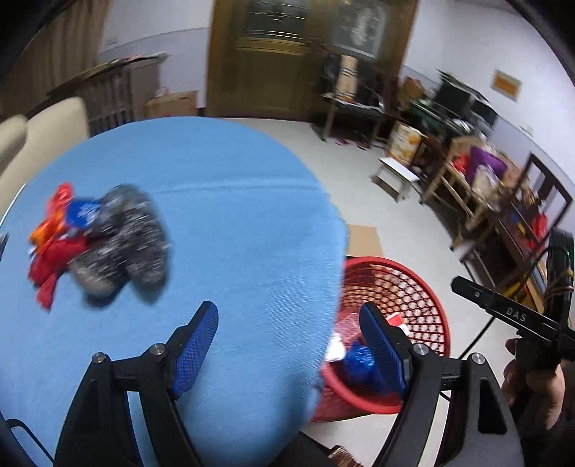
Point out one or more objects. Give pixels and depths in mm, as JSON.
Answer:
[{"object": "blue-clothed table", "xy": [234, 216], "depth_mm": 280}, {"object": "black-and-silver wrapper", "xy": [126, 244], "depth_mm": 178}, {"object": "red basket", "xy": [426, 291], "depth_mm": 308}]

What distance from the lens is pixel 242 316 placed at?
0.196 metres

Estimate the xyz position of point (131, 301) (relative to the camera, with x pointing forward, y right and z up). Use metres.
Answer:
(0.182, -0.160, -0.056)

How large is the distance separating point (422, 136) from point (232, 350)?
2058mm

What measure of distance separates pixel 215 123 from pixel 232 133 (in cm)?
9.7

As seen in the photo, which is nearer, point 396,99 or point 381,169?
point 381,169

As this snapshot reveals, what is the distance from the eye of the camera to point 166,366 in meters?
0.062

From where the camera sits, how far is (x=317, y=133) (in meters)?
2.148

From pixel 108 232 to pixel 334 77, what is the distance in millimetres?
2520

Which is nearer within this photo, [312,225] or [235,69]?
[312,225]

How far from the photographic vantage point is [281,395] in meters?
0.154

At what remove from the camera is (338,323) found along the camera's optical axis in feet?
1.221

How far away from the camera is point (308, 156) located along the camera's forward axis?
5.669 ft

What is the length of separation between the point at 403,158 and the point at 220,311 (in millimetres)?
2349

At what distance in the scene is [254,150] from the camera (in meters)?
0.411

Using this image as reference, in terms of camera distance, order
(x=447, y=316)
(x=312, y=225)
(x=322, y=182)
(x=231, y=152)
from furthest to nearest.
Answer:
(x=322, y=182) > (x=447, y=316) > (x=231, y=152) > (x=312, y=225)

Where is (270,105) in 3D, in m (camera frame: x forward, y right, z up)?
(2.156, -0.181, 1.623)

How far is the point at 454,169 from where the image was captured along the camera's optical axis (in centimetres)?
120.1
